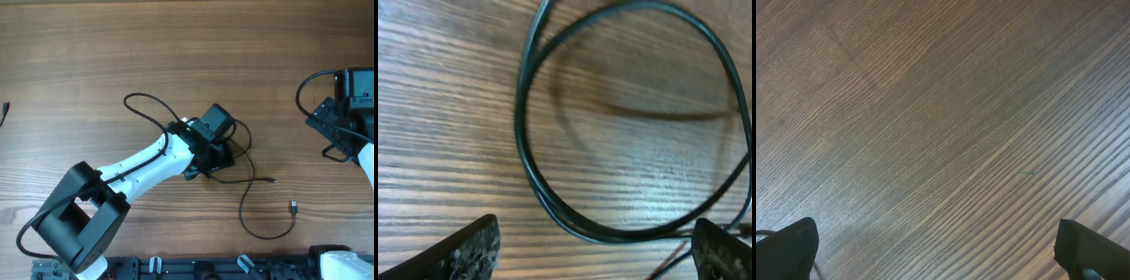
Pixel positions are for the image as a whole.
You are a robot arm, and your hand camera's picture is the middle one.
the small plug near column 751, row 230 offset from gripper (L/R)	11.6 cm right
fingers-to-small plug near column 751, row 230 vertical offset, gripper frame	7.3 cm down
